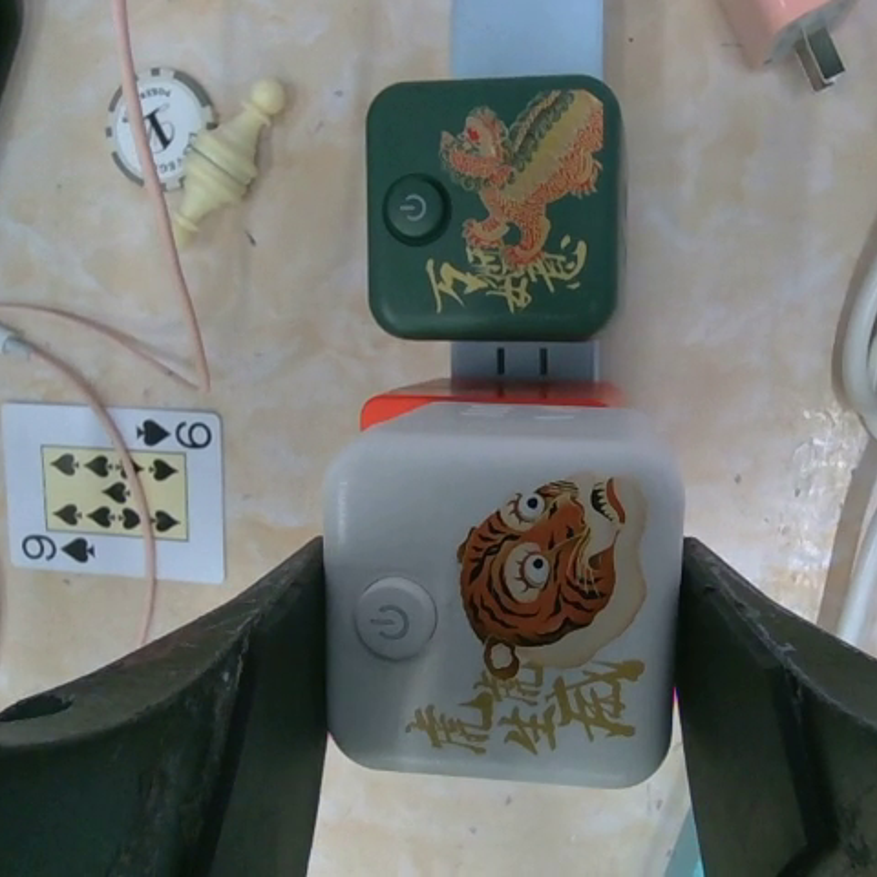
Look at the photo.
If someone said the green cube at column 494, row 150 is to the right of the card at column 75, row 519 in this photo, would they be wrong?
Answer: no
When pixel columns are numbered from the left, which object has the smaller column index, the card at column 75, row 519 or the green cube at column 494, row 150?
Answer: the card
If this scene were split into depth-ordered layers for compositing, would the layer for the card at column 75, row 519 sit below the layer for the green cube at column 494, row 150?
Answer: yes
